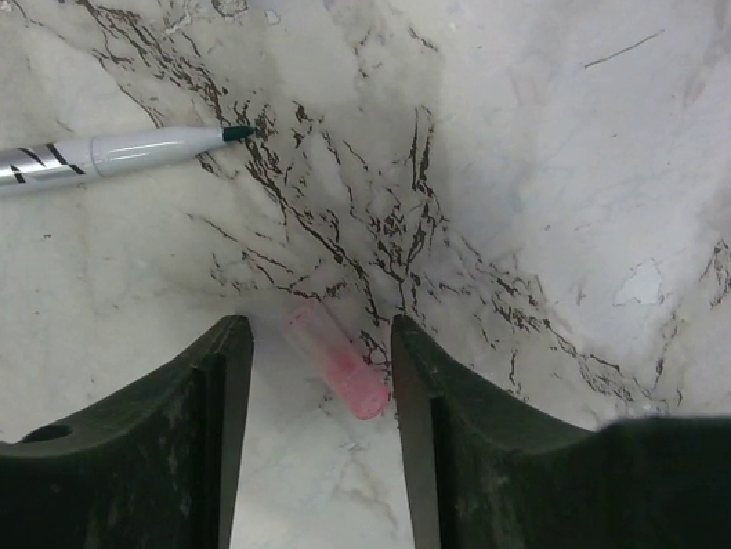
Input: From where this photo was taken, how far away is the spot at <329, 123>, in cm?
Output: About 13.0cm.
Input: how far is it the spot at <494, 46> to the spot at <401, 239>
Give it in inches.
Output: roughly 2.1in
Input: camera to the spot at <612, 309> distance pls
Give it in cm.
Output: The spot at <612, 309> sits about 16.6cm away.
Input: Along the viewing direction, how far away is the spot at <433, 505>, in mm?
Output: It's about 72mm away.
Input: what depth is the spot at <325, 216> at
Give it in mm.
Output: About 140mm.
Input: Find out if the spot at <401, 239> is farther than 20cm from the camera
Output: No
